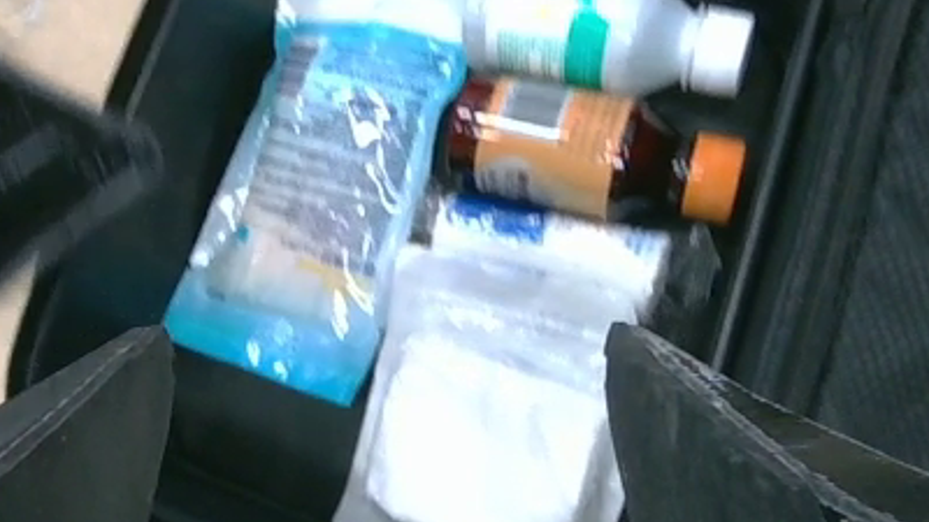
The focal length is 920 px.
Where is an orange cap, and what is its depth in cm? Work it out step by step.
Pixel: (716, 163)
Opposite edges: (704, 222), (722, 138)
Size in pixels = sqrt((722 - 704)**2 + (222 - 138)**2) = 86 px
Physical size ~ 2.8 cm
Depth = focal length * physical size / size in pixels = 920 * 2.8 / 86 = 30.0 cm
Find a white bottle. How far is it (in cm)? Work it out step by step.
Pixel: (609, 31)
Opposite edges: (467, 6), (746, 52)
Size in pixels = sqrt((746 - 467)**2 + (52 - 6)**2) = 283 px
Physical size ~ 9.8 cm
Depth = focal length * physical size / size in pixels = 920 * 9.8 / 283 = 31.9 cm
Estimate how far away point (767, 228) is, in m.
0.252
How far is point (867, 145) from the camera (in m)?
0.231
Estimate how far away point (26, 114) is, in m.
0.221
